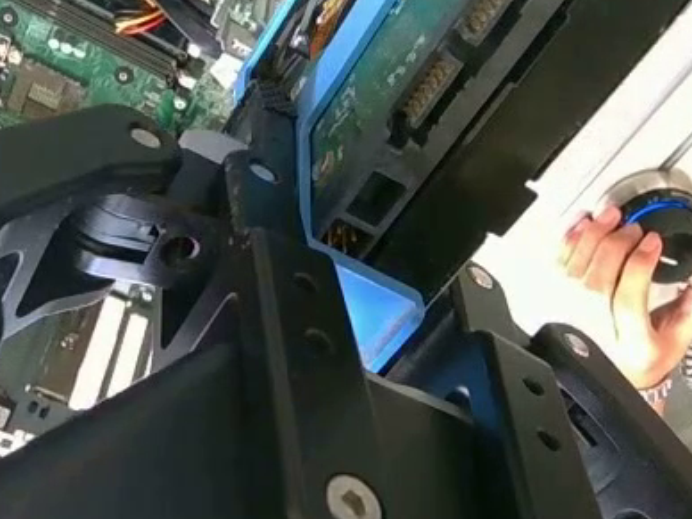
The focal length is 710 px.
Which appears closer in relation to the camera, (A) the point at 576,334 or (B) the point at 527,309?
(A) the point at 576,334

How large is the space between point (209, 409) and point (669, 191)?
48.1 cm

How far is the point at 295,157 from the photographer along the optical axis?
0.13 meters

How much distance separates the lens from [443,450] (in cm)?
8.8

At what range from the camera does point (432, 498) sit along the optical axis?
0.08 metres

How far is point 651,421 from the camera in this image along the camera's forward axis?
111 mm

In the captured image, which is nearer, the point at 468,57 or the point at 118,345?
the point at 468,57

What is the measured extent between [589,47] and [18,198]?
0.08 m

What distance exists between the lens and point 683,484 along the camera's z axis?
0.10 meters

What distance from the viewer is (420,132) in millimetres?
113

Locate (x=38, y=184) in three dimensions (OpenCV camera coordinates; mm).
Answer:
(-38, -9, 84)

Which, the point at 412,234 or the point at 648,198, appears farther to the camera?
the point at 648,198

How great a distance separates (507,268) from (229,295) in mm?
469

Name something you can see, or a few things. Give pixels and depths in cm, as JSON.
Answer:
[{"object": "board", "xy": [90, 45], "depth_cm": 40.8}]

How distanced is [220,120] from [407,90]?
34.8 centimetres

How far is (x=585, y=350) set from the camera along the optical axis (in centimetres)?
12.3

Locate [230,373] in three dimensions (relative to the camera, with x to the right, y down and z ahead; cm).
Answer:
(-1.3, 1.3, 7.9)

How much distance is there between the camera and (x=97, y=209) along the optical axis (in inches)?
3.93
